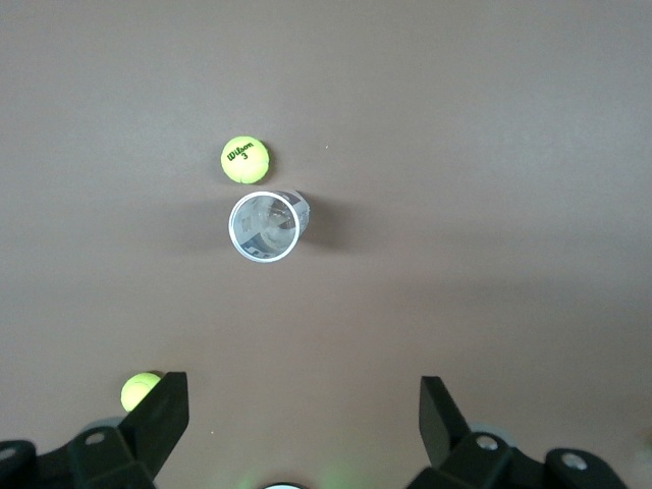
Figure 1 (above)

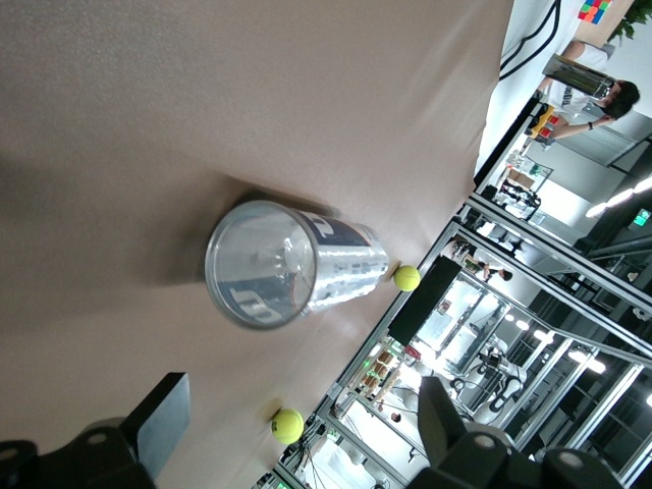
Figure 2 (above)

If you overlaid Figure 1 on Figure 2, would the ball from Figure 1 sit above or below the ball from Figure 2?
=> Above
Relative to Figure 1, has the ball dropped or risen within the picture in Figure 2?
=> Dropped
